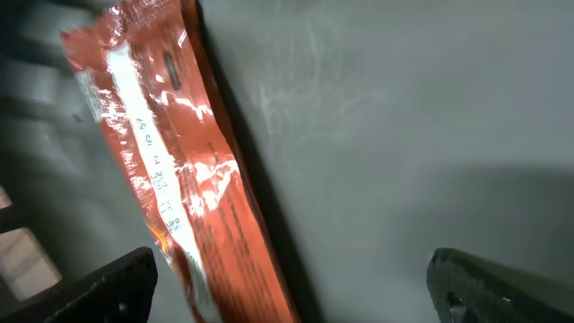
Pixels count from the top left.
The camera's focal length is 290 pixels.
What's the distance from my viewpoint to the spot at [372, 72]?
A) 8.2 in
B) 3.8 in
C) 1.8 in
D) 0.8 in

B) 3.8 in

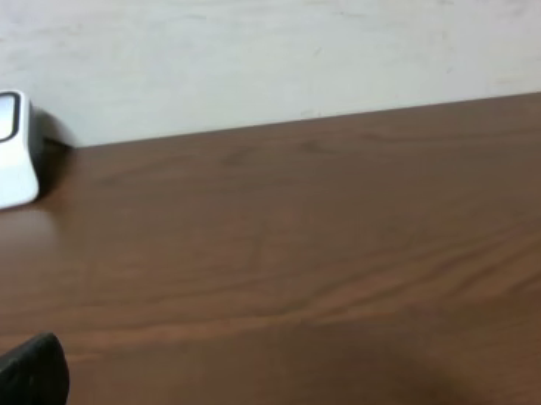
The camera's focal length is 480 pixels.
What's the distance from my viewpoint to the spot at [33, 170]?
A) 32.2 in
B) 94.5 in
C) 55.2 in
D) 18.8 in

D) 18.8 in

